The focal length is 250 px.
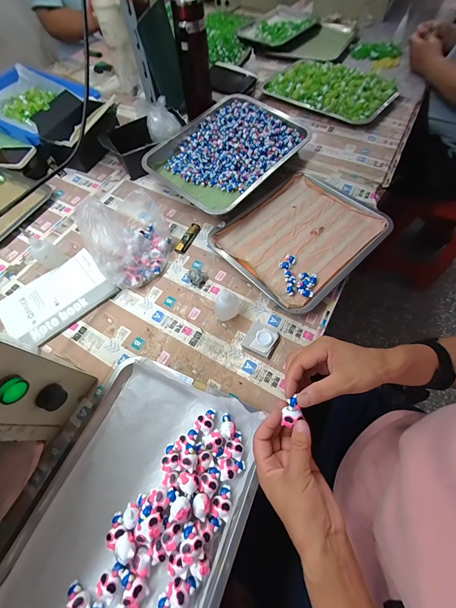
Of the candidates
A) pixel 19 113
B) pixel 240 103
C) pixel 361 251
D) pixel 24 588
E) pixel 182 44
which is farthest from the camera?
pixel 19 113

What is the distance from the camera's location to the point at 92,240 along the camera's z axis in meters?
0.443

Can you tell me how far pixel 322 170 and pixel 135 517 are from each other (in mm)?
715

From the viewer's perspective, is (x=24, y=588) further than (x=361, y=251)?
No

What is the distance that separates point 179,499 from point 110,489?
106mm

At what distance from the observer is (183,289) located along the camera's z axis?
1.597 feet

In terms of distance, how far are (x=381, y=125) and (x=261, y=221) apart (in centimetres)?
39.5

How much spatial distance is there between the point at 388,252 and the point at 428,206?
0.941ft

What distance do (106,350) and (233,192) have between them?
42.0 centimetres

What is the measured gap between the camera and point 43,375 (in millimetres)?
310

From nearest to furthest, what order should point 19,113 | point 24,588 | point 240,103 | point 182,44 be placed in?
point 24,588 < point 182,44 < point 240,103 < point 19,113

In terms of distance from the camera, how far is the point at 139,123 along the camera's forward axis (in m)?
0.597

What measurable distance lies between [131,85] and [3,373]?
2.713 feet

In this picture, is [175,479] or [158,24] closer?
[175,479]

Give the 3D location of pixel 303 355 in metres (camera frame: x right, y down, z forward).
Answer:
(0.092, 0.062, 0.302)

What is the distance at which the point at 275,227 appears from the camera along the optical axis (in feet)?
1.768

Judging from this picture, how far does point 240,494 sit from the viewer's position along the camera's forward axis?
12.66 inches

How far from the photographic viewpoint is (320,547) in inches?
8.95

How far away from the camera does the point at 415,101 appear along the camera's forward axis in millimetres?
629

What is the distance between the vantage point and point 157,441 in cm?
36.3

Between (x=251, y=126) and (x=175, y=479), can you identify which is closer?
(x=175, y=479)

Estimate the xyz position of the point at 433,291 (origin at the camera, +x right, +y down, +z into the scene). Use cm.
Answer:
(93.9, -5.5, 113.8)

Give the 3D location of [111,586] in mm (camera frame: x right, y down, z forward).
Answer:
(-131, 318, 280)
